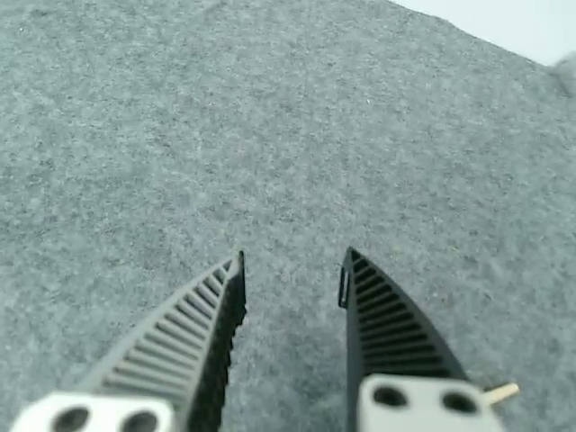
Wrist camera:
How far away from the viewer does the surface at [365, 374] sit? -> Somewhere near 8.5 centimetres.
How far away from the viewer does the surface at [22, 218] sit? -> Somewhere near 20.2 centimetres.
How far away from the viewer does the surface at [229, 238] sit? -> Somewhere near 20.8 centimetres.
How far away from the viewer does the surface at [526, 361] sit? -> Somewhere near 19.7 centimetres.
